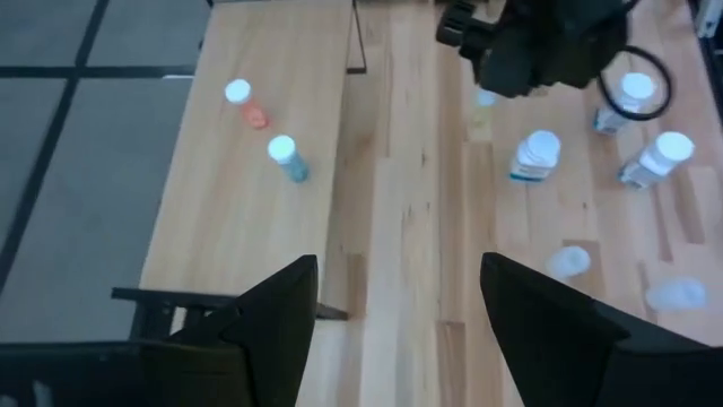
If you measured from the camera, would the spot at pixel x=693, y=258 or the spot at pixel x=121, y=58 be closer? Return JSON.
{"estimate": "spot at pixel x=693, y=258"}
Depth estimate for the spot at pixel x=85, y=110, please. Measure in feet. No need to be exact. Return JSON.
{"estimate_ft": 5}
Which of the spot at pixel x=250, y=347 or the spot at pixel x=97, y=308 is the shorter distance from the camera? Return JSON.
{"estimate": "spot at pixel x=250, y=347"}
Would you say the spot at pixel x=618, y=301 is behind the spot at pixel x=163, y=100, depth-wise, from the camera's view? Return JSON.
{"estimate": false}
